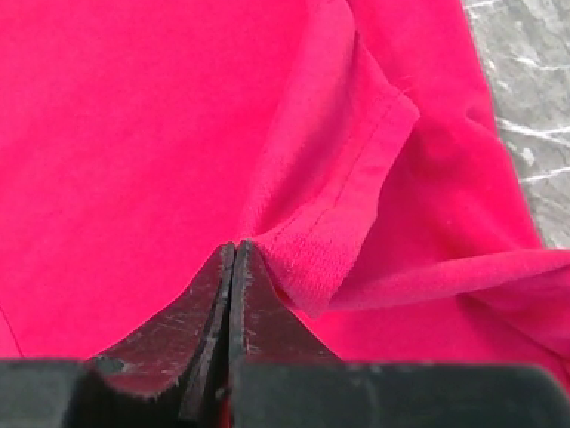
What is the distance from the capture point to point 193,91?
1.108 feet

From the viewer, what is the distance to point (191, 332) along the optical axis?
91 millimetres

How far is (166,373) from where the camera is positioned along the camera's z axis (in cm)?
7.1

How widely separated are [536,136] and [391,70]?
8.2 cm

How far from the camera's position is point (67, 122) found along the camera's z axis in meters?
0.352

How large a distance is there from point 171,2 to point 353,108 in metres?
0.150

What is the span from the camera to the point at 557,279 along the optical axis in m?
0.257

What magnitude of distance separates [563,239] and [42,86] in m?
0.312

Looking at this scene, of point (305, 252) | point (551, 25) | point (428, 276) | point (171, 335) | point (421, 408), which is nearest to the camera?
point (421, 408)

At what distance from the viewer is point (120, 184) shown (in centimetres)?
34.2

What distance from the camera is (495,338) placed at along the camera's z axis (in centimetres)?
28.2

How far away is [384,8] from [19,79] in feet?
0.753

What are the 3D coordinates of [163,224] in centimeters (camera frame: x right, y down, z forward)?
(-7.1, 0.6, 33.6)

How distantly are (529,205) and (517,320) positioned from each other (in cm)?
6.2

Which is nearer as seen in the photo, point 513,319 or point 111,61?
point 513,319

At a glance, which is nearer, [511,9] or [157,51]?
[511,9]

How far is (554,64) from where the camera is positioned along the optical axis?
303 mm

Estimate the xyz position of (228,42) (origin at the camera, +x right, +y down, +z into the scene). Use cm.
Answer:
(-3.3, -10.0, 33.5)

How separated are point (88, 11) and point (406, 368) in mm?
371

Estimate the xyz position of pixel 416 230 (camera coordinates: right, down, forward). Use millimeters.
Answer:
(65, 8, 292)

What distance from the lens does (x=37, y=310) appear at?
0.345 meters

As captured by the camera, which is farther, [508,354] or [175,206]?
[175,206]

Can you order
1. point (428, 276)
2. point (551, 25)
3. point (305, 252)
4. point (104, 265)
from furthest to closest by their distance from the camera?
point (104, 265), point (551, 25), point (428, 276), point (305, 252)
